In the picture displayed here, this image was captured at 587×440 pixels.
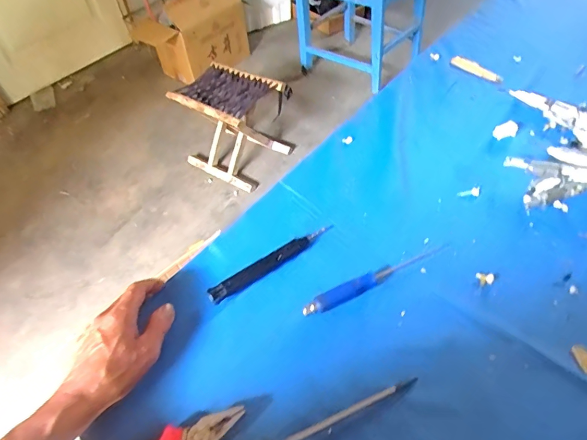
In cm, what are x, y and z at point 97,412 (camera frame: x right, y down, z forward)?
(-18.2, 17.9, 38.3)

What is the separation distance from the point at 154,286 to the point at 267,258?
0.448 feet

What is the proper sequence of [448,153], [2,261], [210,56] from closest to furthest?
[448,153], [2,261], [210,56]

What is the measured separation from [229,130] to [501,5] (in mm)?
930

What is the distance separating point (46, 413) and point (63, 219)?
49.45 inches

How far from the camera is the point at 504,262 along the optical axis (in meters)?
0.489

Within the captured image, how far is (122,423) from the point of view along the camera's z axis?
41.1cm

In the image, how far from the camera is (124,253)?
1.385 m

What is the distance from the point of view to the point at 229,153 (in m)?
1.547

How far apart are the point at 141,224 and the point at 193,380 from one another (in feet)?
3.476

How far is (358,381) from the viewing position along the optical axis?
41.2 centimetres

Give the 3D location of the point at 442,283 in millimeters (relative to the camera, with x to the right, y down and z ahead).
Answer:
(172, 74, 478)

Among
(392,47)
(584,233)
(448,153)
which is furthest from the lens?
(392,47)

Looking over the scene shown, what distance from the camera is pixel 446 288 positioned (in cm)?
47.3

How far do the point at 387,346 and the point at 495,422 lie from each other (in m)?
0.116

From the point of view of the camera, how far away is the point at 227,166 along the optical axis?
151.5 centimetres

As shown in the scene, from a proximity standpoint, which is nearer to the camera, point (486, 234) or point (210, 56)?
point (486, 234)

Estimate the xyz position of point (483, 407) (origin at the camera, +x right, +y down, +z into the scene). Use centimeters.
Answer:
(17.9, 17.7, 38.9)

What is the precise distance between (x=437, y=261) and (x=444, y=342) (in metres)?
0.101

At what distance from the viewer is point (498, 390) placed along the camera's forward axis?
396mm

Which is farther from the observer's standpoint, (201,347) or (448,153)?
(448,153)

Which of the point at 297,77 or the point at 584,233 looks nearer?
the point at 584,233

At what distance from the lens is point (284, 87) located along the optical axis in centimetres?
137.4
